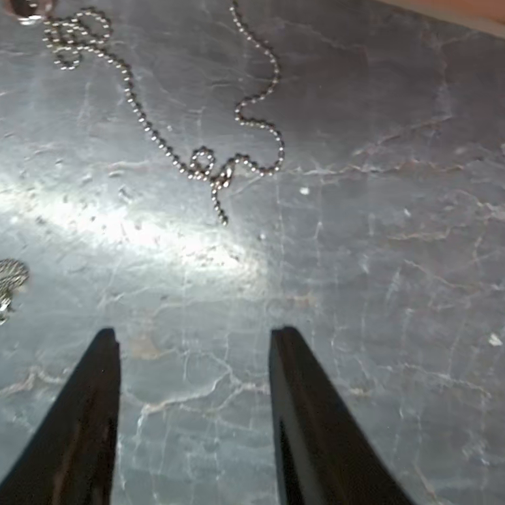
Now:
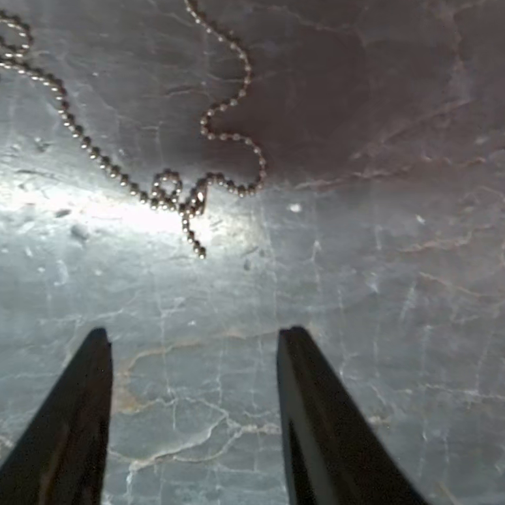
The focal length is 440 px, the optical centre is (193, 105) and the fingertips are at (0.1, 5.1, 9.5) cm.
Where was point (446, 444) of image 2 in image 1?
[419, 424]
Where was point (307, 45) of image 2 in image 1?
[324, 58]
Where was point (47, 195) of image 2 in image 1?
[105, 157]
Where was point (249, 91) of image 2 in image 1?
[275, 90]
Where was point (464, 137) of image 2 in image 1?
[446, 147]
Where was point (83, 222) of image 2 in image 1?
[131, 183]
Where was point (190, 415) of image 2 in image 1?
[199, 367]
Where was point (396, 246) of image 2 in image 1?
[386, 233]
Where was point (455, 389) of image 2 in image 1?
[430, 371]
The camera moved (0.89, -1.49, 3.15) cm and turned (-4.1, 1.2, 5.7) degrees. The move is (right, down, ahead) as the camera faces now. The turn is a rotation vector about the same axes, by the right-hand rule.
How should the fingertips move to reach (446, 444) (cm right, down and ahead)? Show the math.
Same point in image 1: (419, 424)
Lens distortion: small
With the camera's turn undone = (419, 424) rotated by (4.1, -1.2, -5.7) degrees = (425, 353)
Disparity in y = 353 - 444 = -91 px
Pixels from centre = 353 - 105 = 248 px
Depth = (focal length × move down - pixels from centre × move ahead) / disparity = (440 × (-1.49) - 248 × 3.15) / (-91) = (-655.6 - 781.2) / (-91) = -1436.8 / (-91) = 15.8 cm
Right of the camera ≈ 9.1 cm
Down from the camera ≈ 11.4 cm
From the fingertips = (right, down, depth) - fingertips = (9.1, 11.4, 15.8) - (0.1, 5.1, 9.5) = (9.0, 6.3, 6.3) cm
Between the fingers? no
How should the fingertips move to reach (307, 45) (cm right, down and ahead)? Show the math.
Same point in image 1: (324, 58)
Lens distortion: small
With the camera's turn undone = (324, 58) rotated by (4.1, -1.2, -5.7) degrees = (309, 14)
Disparity in y = 14 - 45 = -31 px
Pixels from centre = 14 - 105 = -91 px
Depth = (focal length × move down - pixels from centre × move ahead) / disparity = (440 × (-1.49) - (-91) × 3.15) / (-31) = (-655.6 - (-286.65)) / (-31) = -368.95 / (-31) = 11.9 cm
Right of the camera = (x - centre x) × depth / focal length = (307 - 193) × 11.9 / 440 = 3.1 cm
Down from the camera = (y - centre y) × depth / focal length = (45 - 105) × 11.9 / 440 = -1.6 cm
From the fingertips = (right, down, depth) - fingertips = (3.1, -1.6, 11.9) - (0.1, 5.1, 9.5) = (3.0, -6.7, 2.4) cm
Between the fingers? no
